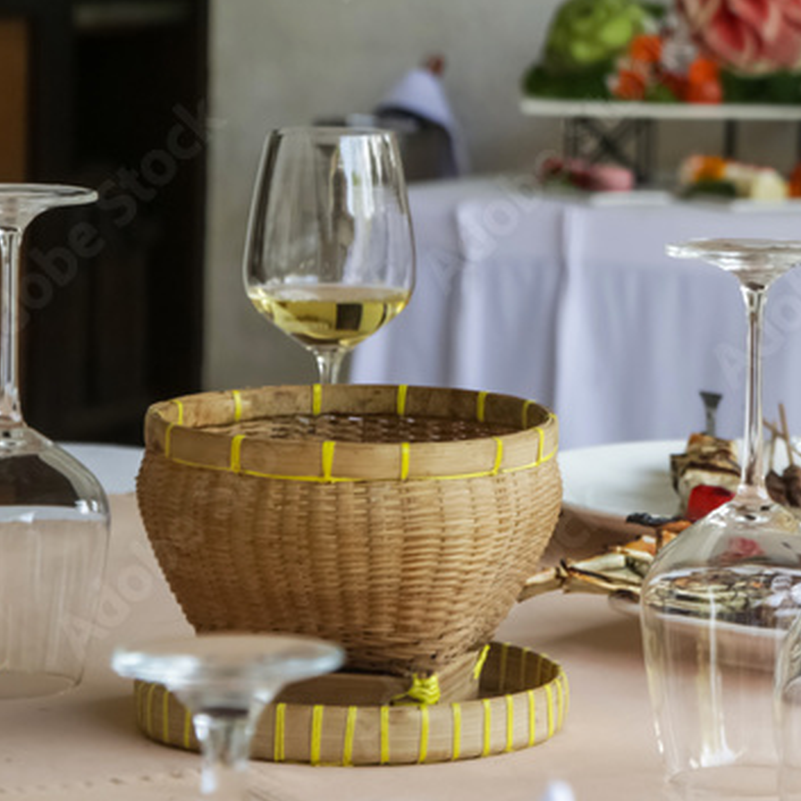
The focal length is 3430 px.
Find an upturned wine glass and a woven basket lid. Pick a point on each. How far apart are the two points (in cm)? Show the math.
Upturned wine glass: pixel (729, 579), depth: about 133.4 cm
Woven basket lid: pixel (391, 729), depth: about 131.1 cm
Difference in the image plane: about 14.1 cm
Depth difference = 133.4 - 131.1 = 2.3 cm
Total distance = sqrt(difference in the image plane^2 + depth difference^2) = sqrt(14.1^2 + 2.3^2) = 14.3 cm
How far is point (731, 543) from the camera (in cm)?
133.5
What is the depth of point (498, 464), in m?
1.321
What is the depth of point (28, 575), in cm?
144.4
